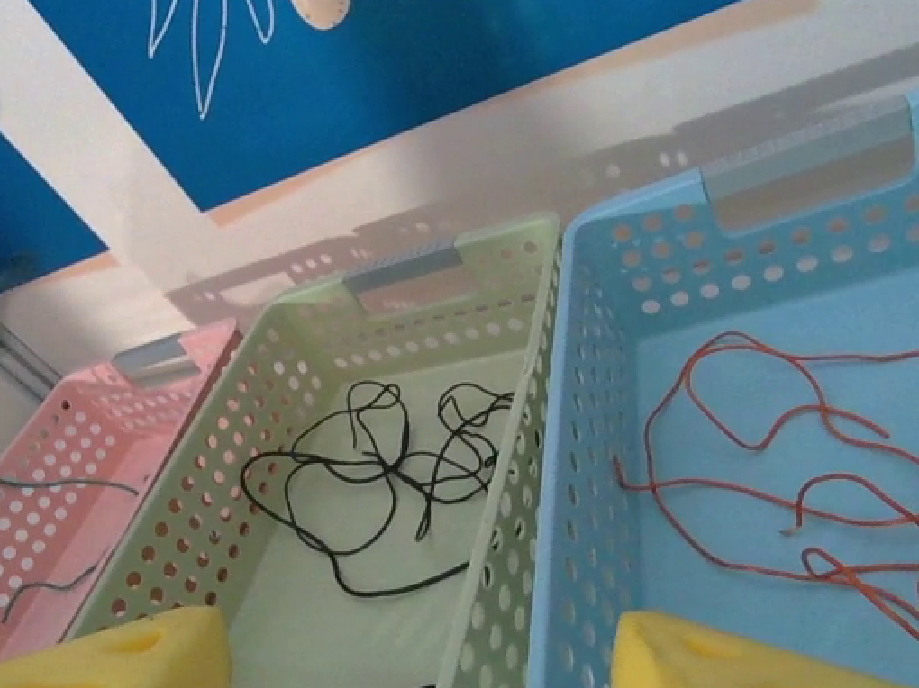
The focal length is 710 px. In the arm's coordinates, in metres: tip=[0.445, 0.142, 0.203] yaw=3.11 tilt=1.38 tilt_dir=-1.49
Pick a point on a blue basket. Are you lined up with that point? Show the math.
Blue basket: at (885, 269)
Spot straight below the gripper: below the image
Offset right in the image ≈ 0.150 m
Offset up in the image ≈ 0.233 m
Image right, in the arm's axes = (cos(yaw), sin(yaw)) = (cos(3.11), sin(3.11)) = (-1.000, 0.032)
Image up, in the arm's axes = (-sin(yaw), cos(yaw)) = (-0.032, -1.000)
Move = offset right · image right + offset up · image up = 0.150 · (-1.000, 0.032) + 0.233 · (-0.032, -1.000) = (-0.157, -0.228) m
Target = tip + move = (0.445, 0.142) + (-0.157, -0.228) = (0.288, -0.086) m
Distance to move = √((-0.157)² + (-0.228)²) = 0.277 m
Lined up (within 0.02 m)? 0.277 ≥ 0.02, so no
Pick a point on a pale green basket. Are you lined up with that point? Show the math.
Pale green basket: at (328, 661)
Spot straight below the gripper: below the image
Offset right in the image ≈ -0.150 m
Offset up in the image ≈ 0.129 m
Image right, in the arm's axes = (cos(yaw), sin(yaw)) = (cos(3.11), sin(3.11)) = (-1.000, 0.032)
Image up, in the arm's axes = (-sin(yaw), cos(yaw)) = (-0.032, -1.000)
Move = offset right · image right + offset up · image up = -0.150 · (-1.000, 0.032) + 0.129 · (-0.032, -1.000) = (0.146, -0.134) m
Target = tip + move = (0.445, 0.142) + (0.146, -0.134) = (0.591, 0.008) m
Distance to move = √(0.146² + (-0.134)²) = 0.198 m
Lined up (within 0.02 m)? 0.198 ≥ 0.02, so no
